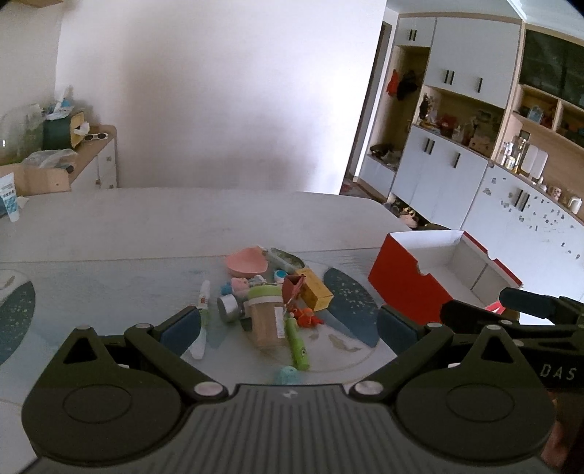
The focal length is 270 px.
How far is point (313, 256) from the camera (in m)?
0.512
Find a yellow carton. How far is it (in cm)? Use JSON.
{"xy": [317, 296], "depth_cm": 37.8}
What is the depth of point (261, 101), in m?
1.084
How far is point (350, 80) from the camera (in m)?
1.140
